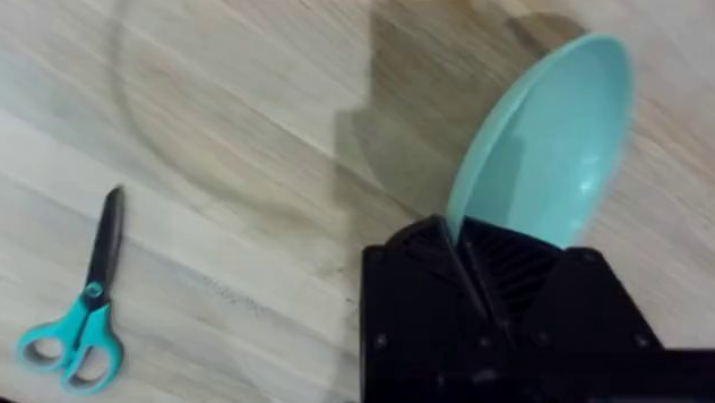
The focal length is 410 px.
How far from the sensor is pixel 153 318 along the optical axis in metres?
0.348

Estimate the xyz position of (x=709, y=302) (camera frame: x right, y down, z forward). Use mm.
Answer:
(303, 87, 356)

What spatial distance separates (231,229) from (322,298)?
9.4 centimetres

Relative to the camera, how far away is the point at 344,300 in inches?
13.54

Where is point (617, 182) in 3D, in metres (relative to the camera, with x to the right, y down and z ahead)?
(0.192, -0.014, 0.307)

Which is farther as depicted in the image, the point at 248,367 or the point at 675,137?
the point at 248,367

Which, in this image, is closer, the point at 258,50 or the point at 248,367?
the point at 258,50

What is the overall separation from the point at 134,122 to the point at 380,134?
0.550 ft

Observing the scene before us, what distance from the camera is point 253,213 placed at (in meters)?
0.309

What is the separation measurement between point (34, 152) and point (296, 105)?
18.7cm

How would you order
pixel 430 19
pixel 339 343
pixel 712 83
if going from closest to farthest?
pixel 430 19
pixel 712 83
pixel 339 343

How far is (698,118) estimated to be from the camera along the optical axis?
0.947 feet

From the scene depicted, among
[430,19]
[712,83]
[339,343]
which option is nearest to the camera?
[430,19]

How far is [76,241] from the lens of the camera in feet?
1.032

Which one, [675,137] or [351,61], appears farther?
[675,137]

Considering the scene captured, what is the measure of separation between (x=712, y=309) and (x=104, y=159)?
506 millimetres

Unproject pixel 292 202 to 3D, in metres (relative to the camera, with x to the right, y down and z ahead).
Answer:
(-0.048, 0.000, 0.306)

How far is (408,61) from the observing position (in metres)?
0.266

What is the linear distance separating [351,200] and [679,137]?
237 millimetres

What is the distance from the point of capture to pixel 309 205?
307 millimetres

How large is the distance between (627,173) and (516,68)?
120mm

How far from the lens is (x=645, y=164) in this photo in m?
0.302

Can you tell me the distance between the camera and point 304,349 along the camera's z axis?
1.196 ft
